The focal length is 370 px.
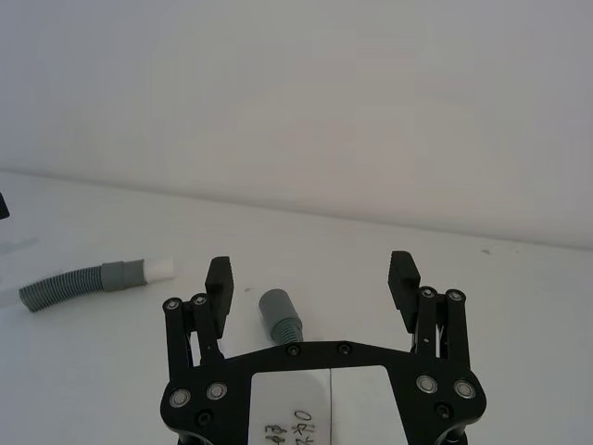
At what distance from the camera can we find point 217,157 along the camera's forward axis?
17.91 inches

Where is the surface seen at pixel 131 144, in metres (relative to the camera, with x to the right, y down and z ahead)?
(-0.217, -0.102, 0.471)

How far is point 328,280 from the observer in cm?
35.8

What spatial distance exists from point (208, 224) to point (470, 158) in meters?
0.300

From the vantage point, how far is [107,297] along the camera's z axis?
0.325 metres

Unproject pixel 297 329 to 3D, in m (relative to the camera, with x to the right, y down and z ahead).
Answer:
(0.000, 0.079, 0.270)

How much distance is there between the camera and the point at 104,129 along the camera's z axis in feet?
1.532

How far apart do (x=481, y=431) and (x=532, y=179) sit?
267 millimetres

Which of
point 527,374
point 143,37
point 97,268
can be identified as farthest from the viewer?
point 143,37

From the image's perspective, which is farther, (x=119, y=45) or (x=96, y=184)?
(x=96, y=184)

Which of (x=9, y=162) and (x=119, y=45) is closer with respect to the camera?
(x=119, y=45)

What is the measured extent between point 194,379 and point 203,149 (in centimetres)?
38.2

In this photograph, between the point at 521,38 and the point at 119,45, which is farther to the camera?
the point at 119,45

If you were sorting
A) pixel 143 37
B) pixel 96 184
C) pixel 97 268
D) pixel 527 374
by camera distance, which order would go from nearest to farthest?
1. pixel 527 374
2. pixel 97 268
3. pixel 143 37
4. pixel 96 184

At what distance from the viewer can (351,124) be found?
15.56 inches

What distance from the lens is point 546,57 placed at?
12.84 inches

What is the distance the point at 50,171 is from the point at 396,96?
1.599ft

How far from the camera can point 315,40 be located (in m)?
0.356

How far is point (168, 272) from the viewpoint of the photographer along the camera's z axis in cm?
34.9

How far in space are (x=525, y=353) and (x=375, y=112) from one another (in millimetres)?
261

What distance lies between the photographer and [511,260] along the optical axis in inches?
15.50

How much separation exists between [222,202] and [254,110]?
0.126 metres

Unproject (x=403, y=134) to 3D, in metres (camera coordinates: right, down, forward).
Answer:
(0.112, -0.094, 0.389)
